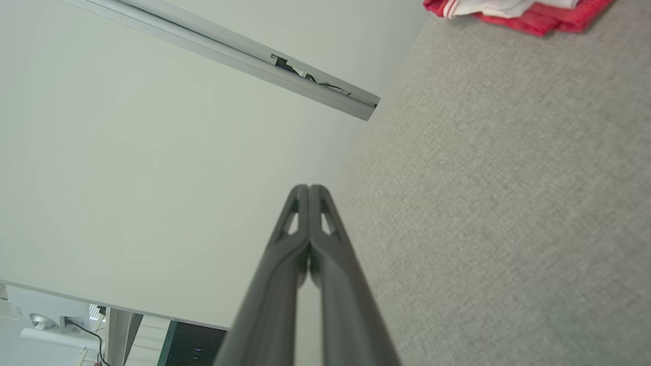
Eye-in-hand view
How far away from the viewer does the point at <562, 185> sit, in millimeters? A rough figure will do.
About 154 millimetres from the camera.

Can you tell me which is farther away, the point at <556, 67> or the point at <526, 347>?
The point at <556, 67> is deeper.

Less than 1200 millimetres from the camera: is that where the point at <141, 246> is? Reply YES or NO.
YES

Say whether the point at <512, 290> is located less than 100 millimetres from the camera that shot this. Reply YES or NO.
NO

